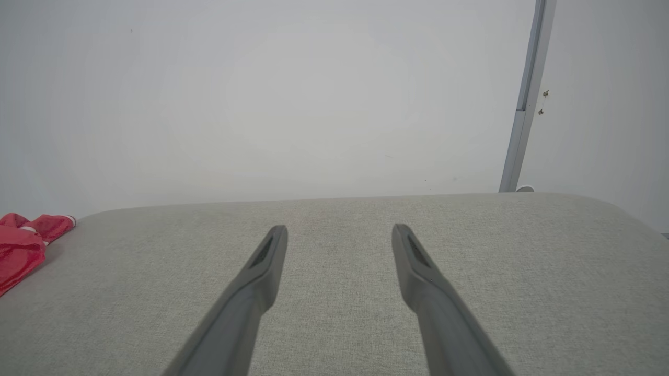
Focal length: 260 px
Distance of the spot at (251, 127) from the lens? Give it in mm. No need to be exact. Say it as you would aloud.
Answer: five hundred eighty-eight millimetres
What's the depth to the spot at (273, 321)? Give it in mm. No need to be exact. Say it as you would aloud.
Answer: two hundred fifty-two millimetres
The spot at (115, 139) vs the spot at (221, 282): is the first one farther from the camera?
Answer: yes
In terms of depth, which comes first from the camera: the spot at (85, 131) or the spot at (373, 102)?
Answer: the spot at (373, 102)
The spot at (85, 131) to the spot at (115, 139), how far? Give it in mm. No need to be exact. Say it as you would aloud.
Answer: eighty-three millimetres
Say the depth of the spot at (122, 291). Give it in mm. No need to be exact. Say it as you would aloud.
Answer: three hundred sixteen millimetres
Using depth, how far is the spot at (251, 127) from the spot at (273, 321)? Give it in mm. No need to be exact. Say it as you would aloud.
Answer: four hundred forty-seven millimetres
